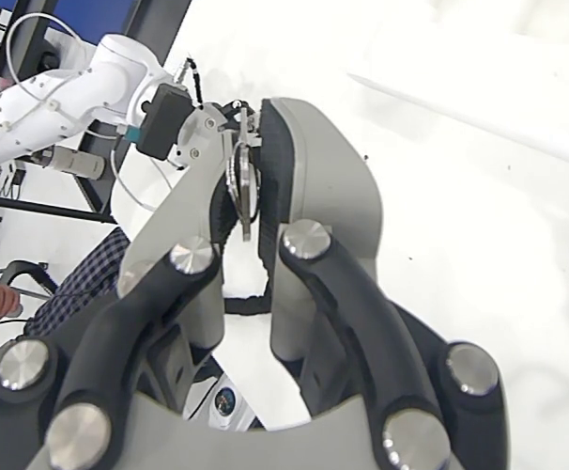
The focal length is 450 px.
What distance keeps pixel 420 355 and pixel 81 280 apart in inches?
40.21

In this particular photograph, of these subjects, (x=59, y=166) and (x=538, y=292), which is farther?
(x=59, y=166)

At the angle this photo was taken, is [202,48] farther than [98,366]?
Yes

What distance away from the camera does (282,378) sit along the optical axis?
501 millimetres

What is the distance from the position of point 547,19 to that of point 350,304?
34.5 cm

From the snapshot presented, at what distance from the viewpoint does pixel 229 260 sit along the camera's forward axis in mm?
577

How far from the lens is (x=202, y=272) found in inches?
3.38

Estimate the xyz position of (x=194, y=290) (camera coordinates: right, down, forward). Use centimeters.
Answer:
(-1.7, 1.0, 8.5)

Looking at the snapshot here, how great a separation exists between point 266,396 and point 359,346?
1.529ft

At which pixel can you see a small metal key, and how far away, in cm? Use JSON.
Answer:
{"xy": [241, 186], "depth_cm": 11.0}

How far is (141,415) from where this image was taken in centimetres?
6.8

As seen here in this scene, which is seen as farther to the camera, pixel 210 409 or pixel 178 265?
pixel 210 409

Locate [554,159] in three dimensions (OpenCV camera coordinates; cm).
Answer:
(20.4, -5.5, 33.6)

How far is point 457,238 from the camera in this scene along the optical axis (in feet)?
1.266

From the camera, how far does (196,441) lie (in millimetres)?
66

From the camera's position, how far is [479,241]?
1.225 feet

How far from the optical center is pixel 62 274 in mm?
2284

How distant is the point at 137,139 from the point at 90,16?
6.442ft
